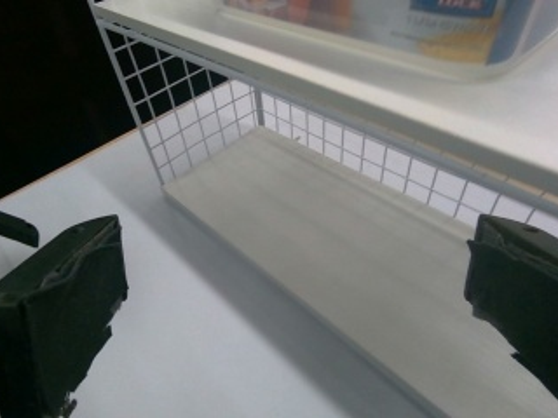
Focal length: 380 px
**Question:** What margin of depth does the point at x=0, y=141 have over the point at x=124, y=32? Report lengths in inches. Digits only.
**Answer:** 31.6

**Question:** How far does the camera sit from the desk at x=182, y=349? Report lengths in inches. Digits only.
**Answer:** 11.7

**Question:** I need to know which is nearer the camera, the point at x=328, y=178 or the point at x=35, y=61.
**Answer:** point at x=328, y=178

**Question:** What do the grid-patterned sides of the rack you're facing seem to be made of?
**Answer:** White-coated metal wire

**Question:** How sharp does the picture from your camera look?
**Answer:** Somewhat soft and grainy

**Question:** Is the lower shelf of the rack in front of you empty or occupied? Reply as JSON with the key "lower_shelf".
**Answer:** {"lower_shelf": "empty"}

